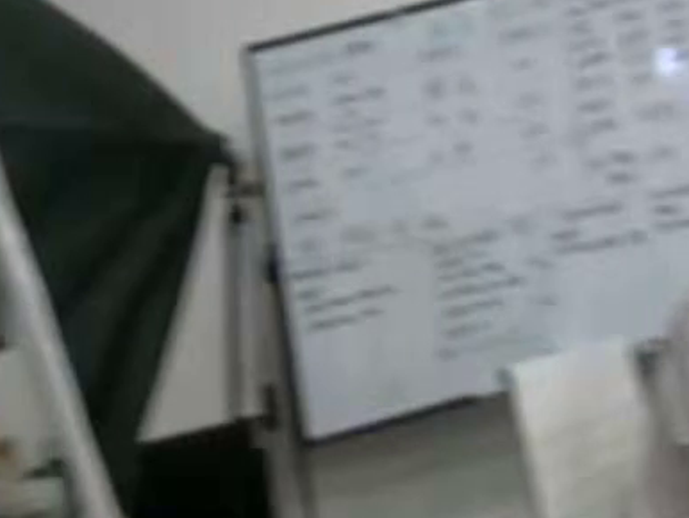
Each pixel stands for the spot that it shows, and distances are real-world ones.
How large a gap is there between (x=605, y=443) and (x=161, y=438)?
132.0cm

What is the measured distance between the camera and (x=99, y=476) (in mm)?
1145

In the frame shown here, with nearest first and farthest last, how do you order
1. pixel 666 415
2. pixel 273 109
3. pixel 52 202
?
pixel 52 202 < pixel 666 415 < pixel 273 109

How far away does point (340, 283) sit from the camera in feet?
8.104

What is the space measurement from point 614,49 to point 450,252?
2.196 feet

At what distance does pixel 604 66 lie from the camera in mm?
2617

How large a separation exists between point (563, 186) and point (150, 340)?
5.366 ft

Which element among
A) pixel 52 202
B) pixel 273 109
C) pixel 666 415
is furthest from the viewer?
pixel 273 109

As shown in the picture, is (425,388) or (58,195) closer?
(58,195)

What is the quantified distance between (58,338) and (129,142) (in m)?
0.251

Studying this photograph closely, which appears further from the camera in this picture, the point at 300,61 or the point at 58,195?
the point at 300,61

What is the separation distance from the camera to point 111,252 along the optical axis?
4.005 ft

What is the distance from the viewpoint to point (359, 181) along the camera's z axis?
248.3 cm

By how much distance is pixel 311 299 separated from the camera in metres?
2.458

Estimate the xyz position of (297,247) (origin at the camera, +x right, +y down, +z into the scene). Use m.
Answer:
(-0.138, -0.019, 2.456)

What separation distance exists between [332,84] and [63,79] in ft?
4.398

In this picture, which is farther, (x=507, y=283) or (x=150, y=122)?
(x=507, y=283)

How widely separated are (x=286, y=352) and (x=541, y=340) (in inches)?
29.28

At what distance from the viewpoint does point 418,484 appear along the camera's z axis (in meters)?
2.721

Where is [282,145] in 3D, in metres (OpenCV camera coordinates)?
(-0.178, -0.235, 2.458)

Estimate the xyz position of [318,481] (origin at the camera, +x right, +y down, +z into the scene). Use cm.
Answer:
(-8.3, 52.1, 266.5)

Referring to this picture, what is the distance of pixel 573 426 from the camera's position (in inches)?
76.77

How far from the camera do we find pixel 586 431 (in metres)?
1.959
